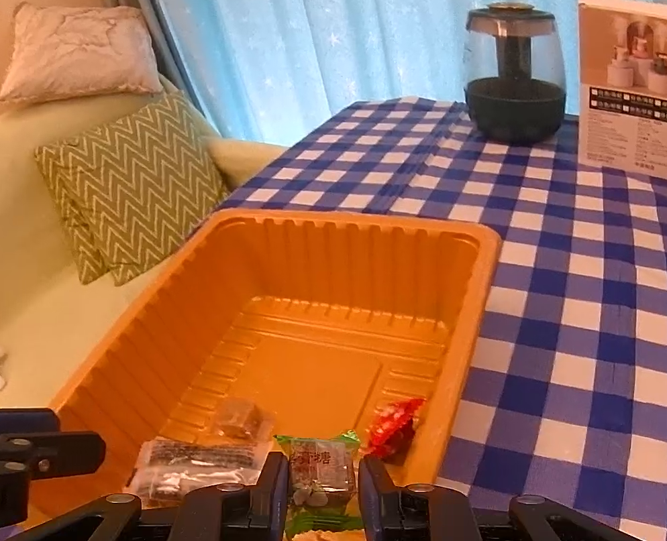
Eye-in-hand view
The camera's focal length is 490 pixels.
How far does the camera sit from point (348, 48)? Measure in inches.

Roughly 40 in.

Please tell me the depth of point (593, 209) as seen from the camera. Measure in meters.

It's about 0.43 m away.

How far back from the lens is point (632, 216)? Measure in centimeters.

42 cm from the camera.

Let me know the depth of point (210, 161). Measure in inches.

Its depth is about 50 in.

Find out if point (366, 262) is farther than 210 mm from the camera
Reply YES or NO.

YES

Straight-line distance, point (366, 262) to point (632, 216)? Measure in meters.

They're about 0.27 m apart.

